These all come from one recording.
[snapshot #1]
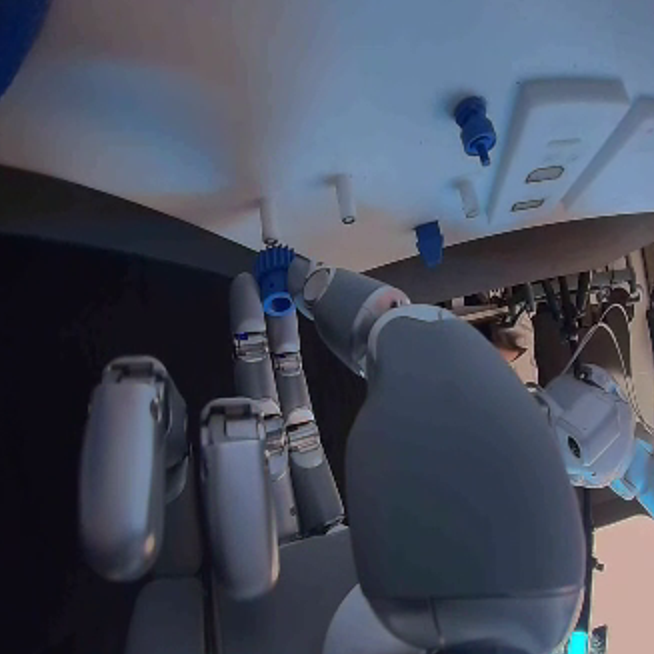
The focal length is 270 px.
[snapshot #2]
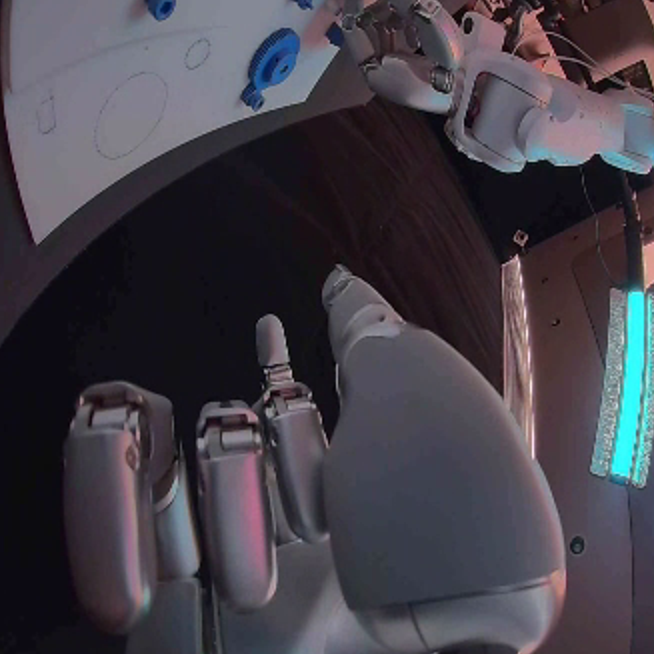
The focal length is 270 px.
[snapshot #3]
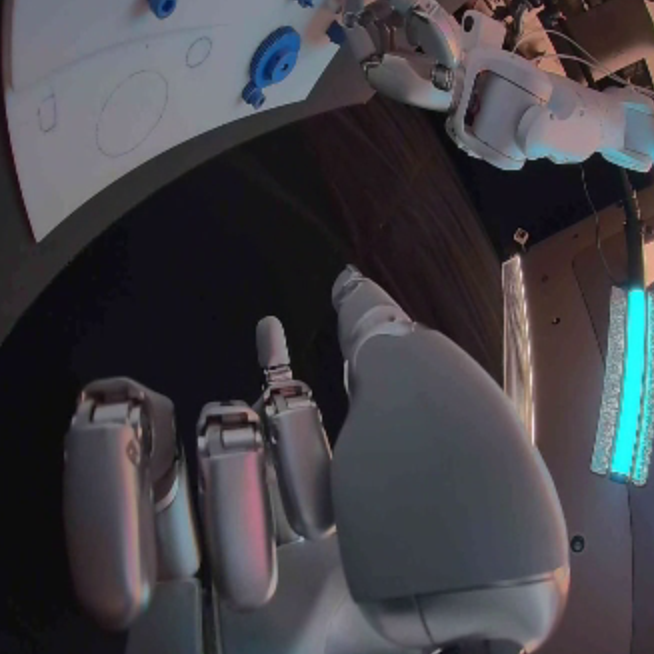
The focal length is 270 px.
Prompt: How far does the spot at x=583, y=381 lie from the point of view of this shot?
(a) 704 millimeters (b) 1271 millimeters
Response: (b)

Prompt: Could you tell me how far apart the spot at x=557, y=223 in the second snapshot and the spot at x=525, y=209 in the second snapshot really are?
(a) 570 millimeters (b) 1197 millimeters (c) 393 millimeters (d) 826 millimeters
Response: (c)

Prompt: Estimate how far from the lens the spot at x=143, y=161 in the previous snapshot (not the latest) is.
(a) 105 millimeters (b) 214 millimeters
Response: (b)

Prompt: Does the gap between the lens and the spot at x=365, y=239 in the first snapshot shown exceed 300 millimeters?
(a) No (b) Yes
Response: (a)

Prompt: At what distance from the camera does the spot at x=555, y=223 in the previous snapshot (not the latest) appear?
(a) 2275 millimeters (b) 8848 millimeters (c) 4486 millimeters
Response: (a)

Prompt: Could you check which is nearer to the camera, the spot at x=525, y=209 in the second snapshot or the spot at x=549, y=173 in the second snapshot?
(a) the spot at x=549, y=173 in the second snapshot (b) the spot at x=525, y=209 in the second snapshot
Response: (a)

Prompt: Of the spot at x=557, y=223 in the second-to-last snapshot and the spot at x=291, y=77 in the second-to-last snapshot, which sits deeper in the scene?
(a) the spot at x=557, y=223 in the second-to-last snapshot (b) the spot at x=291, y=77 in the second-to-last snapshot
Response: (a)

